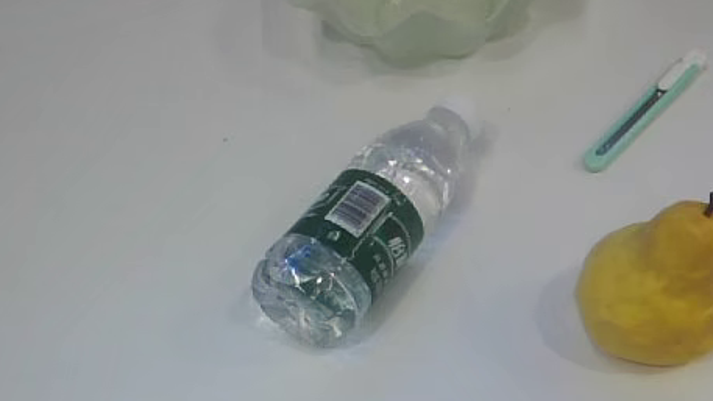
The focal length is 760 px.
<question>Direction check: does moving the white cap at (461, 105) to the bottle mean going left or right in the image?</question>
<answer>Left.</answer>
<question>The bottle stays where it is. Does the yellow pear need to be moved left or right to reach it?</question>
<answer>Left.</answer>
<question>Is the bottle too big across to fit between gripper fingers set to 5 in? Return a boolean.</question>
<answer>False</answer>
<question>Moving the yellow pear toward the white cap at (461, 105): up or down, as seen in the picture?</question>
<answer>Up.</answer>
